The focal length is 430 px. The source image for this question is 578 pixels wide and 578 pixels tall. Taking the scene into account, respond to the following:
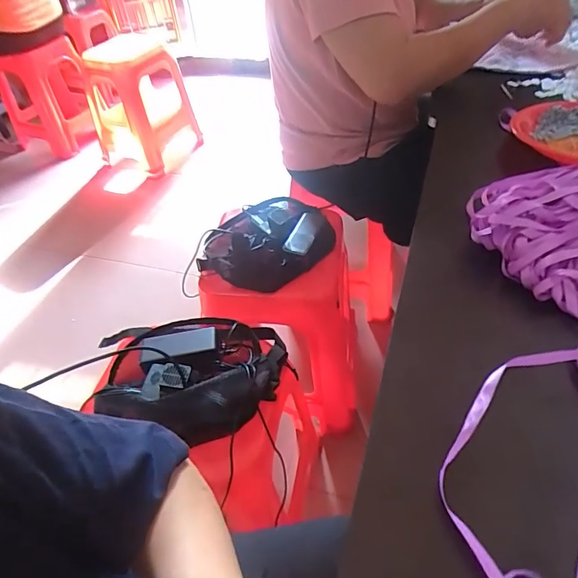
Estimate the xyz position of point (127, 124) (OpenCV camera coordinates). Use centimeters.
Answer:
(-82.8, -84.4, 220.4)

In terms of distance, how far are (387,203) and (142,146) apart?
1607 mm

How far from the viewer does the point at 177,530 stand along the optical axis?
29.2 centimetres

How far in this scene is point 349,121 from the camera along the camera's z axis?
0.982 metres

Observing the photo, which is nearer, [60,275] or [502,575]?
[502,575]

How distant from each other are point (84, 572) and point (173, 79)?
2.742m

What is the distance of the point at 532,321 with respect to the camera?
1.428ft

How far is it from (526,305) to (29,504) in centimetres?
45.6

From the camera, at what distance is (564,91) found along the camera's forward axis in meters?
0.772

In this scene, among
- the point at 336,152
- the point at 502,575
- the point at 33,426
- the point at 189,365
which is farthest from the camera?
the point at 336,152

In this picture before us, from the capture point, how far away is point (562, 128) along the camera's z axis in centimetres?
67.4

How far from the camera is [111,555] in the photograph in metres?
0.288

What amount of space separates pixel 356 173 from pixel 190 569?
2.952ft

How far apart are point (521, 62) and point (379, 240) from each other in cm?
49.7

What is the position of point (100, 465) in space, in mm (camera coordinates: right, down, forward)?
(-121, 114, 277)

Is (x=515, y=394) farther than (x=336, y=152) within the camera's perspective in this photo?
No

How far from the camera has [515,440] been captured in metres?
0.350

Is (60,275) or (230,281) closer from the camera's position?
(230,281)

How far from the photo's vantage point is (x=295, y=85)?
3.235ft

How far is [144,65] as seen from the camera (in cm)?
203.7

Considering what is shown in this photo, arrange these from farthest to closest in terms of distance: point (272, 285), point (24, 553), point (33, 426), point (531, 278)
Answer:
point (272, 285) → point (531, 278) → point (33, 426) → point (24, 553)

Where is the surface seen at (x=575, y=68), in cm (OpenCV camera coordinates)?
(54.0, -41.5, 80.8)

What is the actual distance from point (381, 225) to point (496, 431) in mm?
809
